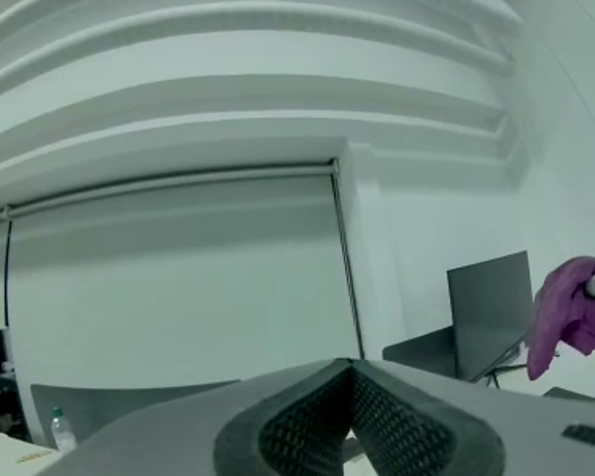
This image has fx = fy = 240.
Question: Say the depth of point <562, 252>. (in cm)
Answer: 75.5 centimetres

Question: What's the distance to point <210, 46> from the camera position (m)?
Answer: 0.825 metres

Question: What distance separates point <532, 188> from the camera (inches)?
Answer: 35.2 inches

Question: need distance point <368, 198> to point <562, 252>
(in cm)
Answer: 108.1 centimetres

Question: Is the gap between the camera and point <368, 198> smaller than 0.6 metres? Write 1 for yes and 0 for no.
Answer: 0

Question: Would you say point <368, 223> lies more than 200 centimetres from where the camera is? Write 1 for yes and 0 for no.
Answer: 0

